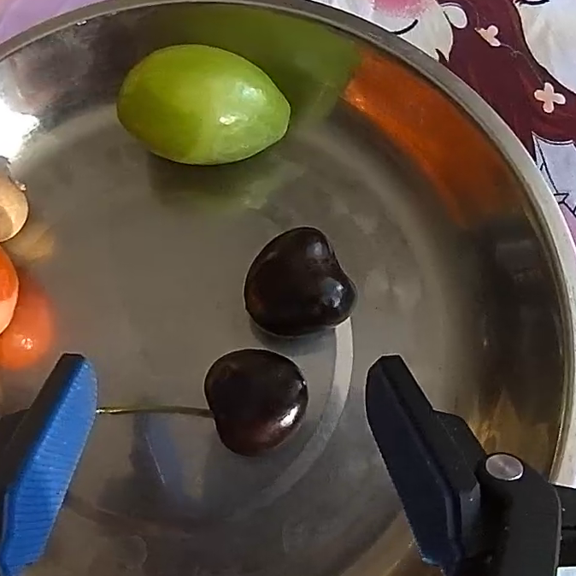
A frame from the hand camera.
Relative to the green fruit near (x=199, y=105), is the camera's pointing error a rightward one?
yes
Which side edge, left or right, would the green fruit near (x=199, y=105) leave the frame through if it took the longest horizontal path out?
right
